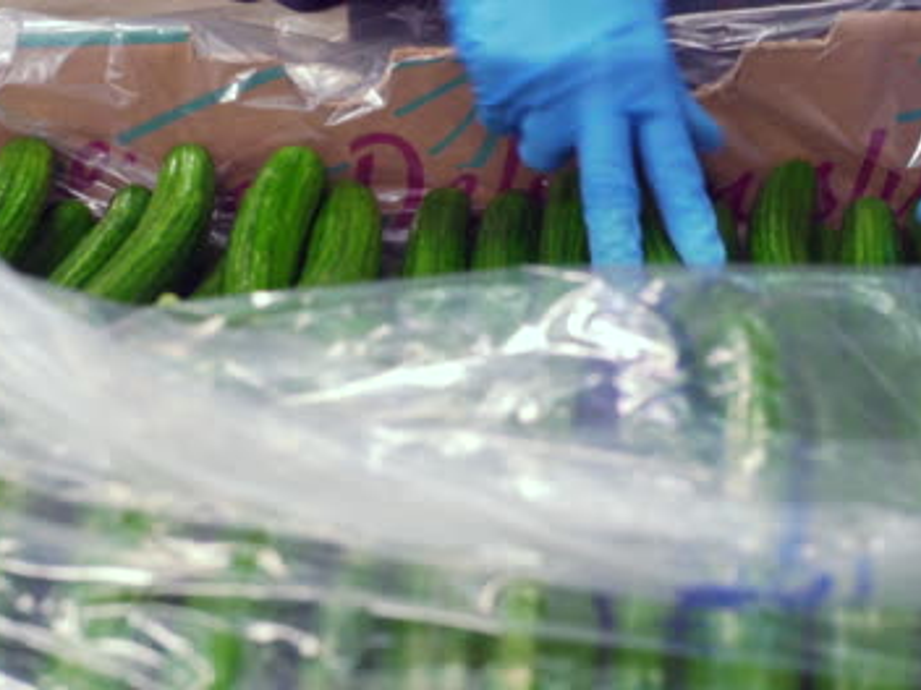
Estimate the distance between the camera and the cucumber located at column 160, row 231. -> 0.79 m
